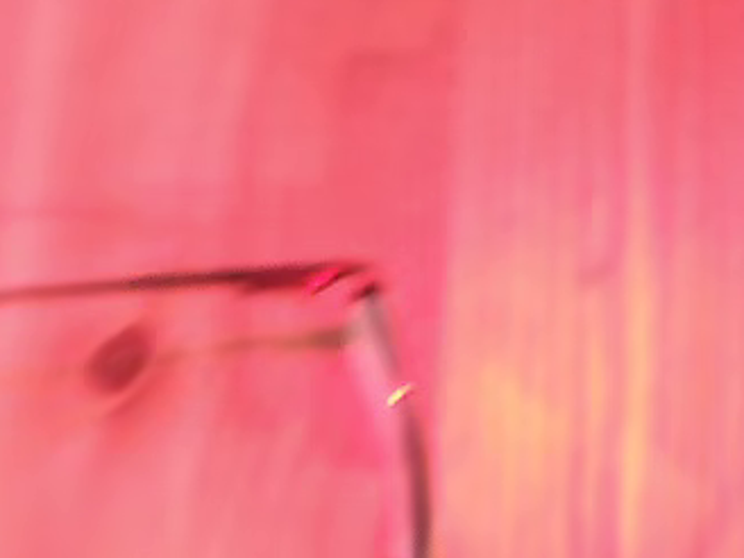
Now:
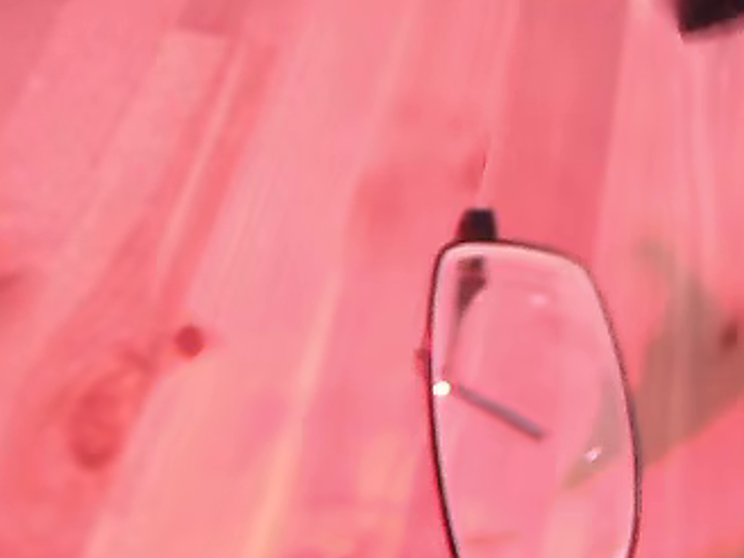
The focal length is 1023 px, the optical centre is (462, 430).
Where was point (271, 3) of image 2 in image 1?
out of view
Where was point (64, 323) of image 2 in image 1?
out of view
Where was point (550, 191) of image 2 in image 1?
out of view
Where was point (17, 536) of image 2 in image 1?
out of view
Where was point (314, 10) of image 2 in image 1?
out of view
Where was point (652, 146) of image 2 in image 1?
out of view
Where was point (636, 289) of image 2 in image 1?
out of view
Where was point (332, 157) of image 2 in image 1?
out of view
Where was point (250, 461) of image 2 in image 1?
out of view
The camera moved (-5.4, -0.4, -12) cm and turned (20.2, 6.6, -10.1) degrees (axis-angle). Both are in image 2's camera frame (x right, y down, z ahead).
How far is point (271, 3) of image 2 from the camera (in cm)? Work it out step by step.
Same point in image 1: out of view, so can't triangulate
Estimated depth ≈ 44.1 cm
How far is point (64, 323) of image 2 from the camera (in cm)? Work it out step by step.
Same point in image 1: out of view, so can't triangulate
Estimated depth ≈ 35.3 cm
